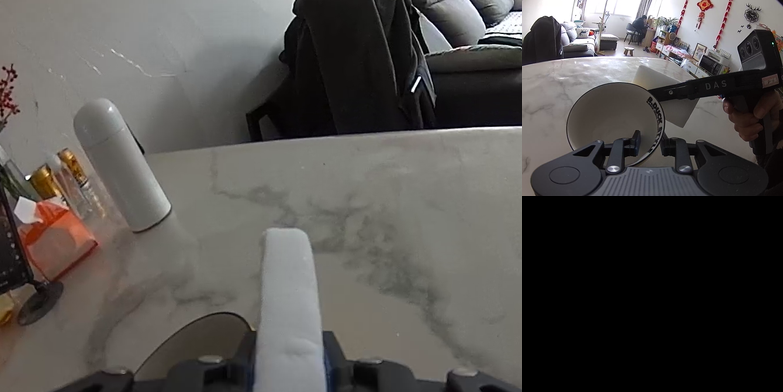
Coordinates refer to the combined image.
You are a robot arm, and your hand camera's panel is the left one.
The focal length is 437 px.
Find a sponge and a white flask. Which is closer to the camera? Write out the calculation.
Sponge: at (288, 312), depth: about 11.5 cm
White flask: at (120, 166), depth: about 52.1 cm
Comparison: 11.5 < 52.1
Answer: sponge
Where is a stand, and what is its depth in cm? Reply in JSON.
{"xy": [42, 303], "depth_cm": 50.1}
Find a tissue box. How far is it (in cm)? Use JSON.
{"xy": [56, 236], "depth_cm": 53.9}
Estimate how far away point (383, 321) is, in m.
0.288
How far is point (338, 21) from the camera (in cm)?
99.0
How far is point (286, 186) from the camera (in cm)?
51.1
